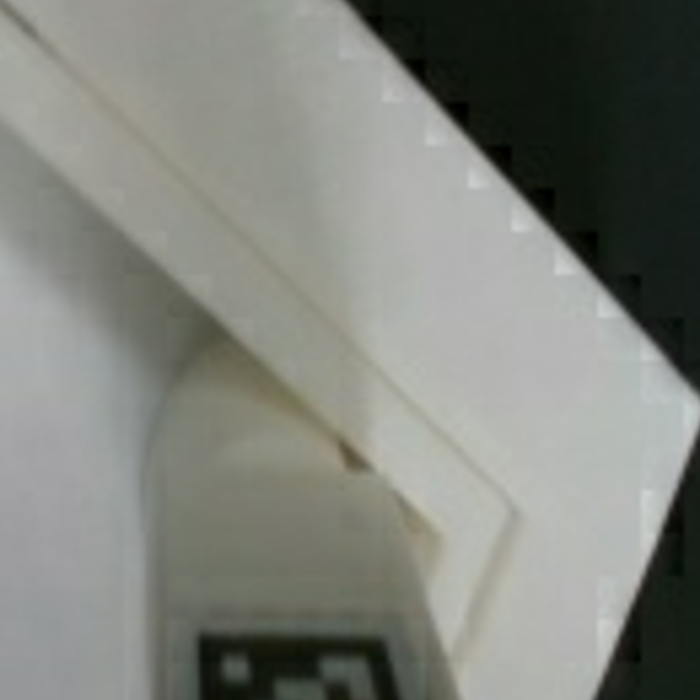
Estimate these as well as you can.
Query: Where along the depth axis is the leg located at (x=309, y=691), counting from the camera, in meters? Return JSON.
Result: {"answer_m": 0.072}
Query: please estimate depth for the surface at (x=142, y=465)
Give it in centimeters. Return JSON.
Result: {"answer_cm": 13.2}
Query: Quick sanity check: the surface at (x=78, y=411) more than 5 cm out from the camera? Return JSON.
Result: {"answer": true}
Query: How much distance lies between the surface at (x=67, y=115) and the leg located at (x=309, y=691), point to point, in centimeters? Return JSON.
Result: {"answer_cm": 5.0}
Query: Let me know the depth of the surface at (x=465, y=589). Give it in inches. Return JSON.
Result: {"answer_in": 4.8}
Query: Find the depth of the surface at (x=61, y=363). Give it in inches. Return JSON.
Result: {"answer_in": 5.0}
